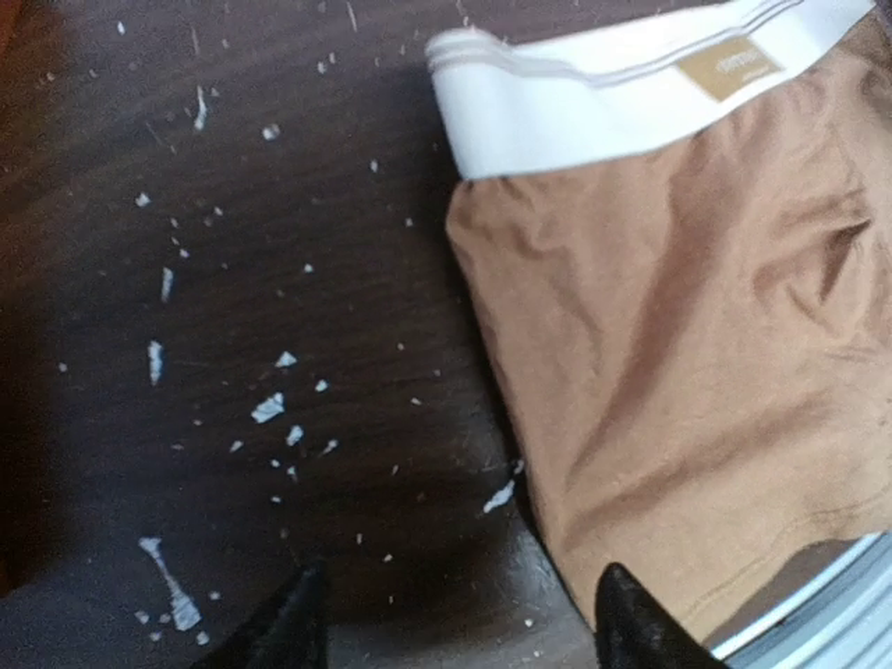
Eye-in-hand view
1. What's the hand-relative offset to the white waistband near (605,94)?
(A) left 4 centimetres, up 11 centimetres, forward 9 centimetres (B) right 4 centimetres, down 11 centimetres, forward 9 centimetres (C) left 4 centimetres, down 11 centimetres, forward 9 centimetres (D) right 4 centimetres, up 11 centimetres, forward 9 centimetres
(D) right 4 centimetres, up 11 centimetres, forward 9 centimetres
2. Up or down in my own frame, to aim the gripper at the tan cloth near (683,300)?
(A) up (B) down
(A) up
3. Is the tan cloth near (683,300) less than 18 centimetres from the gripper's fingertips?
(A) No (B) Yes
(B) Yes
